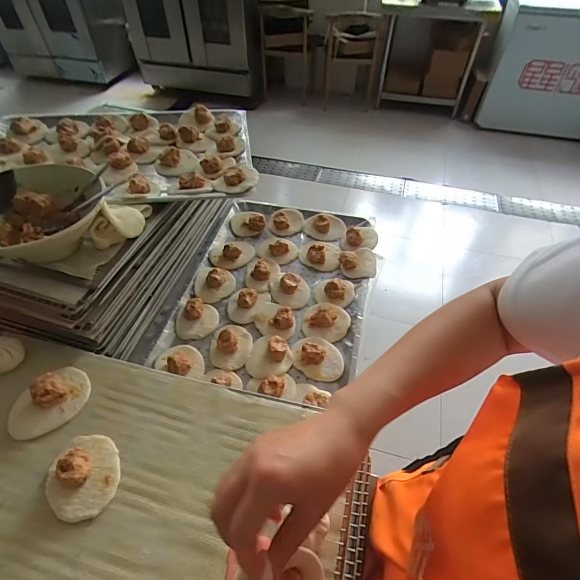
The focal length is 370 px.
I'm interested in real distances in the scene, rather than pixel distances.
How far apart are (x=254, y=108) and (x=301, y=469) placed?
8.854ft

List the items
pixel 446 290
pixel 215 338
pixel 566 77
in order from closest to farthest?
pixel 215 338 < pixel 446 290 < pixel 566 77

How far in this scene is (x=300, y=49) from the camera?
2110mm

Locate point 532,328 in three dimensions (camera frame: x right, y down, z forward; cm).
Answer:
(20.6, 3.2, 31.1)

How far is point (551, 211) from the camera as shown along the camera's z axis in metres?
2.082

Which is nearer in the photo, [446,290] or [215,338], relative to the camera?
[215,338]

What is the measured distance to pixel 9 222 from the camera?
1.861ft

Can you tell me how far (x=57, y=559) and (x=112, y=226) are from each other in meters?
0.443

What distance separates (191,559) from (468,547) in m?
0.326

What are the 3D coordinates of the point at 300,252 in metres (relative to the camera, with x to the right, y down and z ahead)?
(0.026, -0.088, 0.868)

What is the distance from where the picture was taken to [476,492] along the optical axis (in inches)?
9.02

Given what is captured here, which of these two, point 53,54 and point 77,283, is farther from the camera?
point 53,54

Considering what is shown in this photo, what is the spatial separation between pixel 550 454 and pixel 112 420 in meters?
0.504

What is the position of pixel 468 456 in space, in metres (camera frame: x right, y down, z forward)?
(0.126, 0.118, 0.259)

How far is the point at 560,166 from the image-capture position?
226.5 cm

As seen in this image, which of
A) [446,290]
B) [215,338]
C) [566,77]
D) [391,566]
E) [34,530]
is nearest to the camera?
[391,566]

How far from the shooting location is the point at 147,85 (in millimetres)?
2323

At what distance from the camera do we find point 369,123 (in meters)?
2.326

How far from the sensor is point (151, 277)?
0.688 metres

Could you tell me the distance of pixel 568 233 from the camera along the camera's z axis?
6.453 ft

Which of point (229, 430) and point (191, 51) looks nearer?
point (229, 430)

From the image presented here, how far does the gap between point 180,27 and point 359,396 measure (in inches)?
90.17

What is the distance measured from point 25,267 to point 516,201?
246.4 cm
